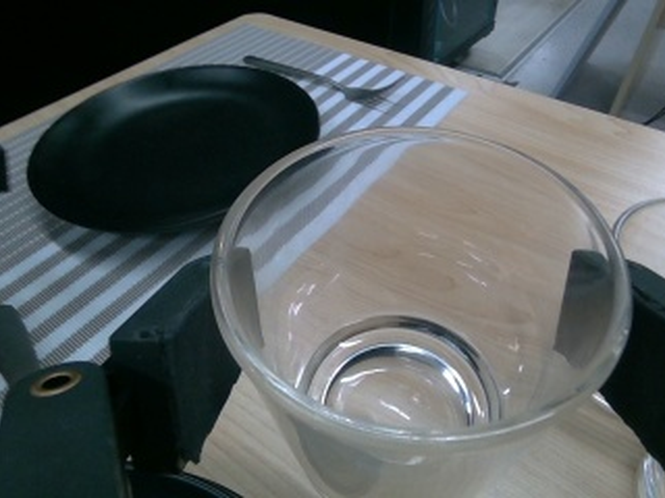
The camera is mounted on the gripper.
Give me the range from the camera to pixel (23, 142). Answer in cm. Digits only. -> 41.0
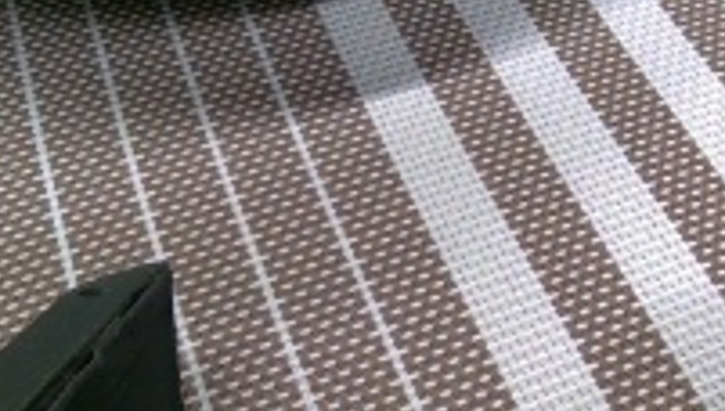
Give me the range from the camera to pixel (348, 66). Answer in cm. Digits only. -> 13.4
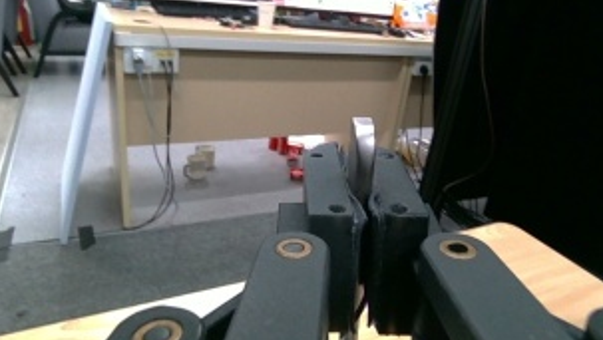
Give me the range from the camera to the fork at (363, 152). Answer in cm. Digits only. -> 9.3
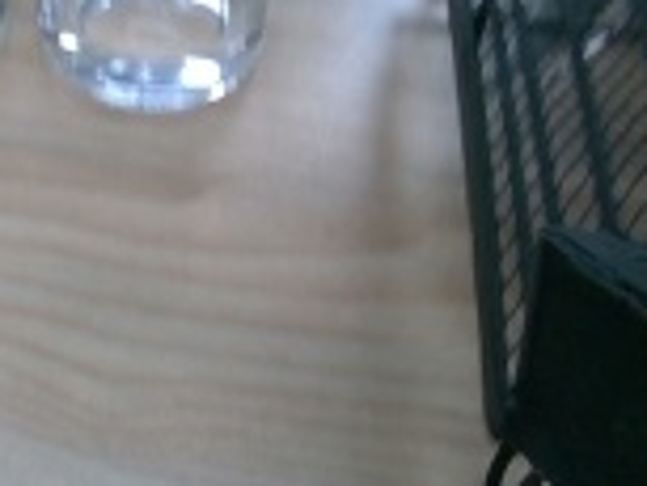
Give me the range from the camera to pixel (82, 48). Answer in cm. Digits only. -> 23.0
